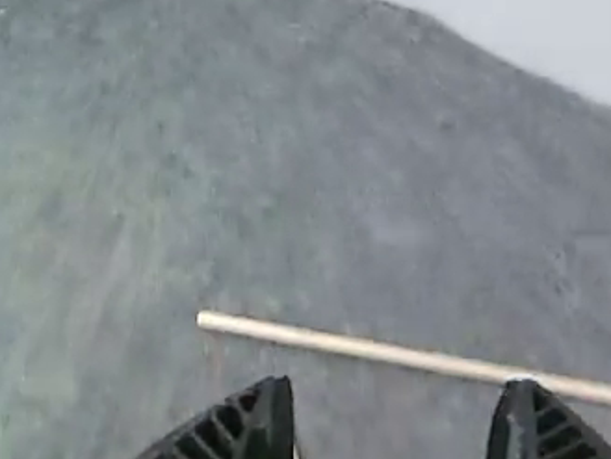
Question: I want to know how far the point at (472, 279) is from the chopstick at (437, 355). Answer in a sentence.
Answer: The 3D distance between the point at (472, 279) and the chopstick at (437, 355) comes to 3.6 cm.

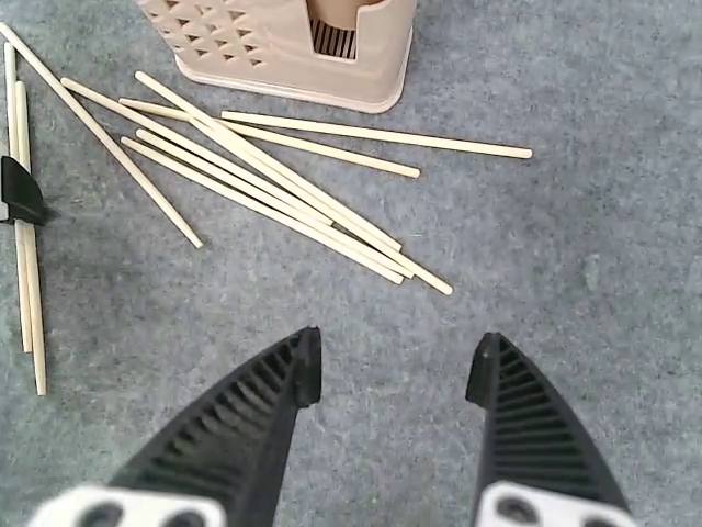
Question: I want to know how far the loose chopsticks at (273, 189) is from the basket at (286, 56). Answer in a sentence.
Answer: The 3D distance between the loose chopsticks at (273, 189) and the basket at (286, 56) comes to 7.7 cm.

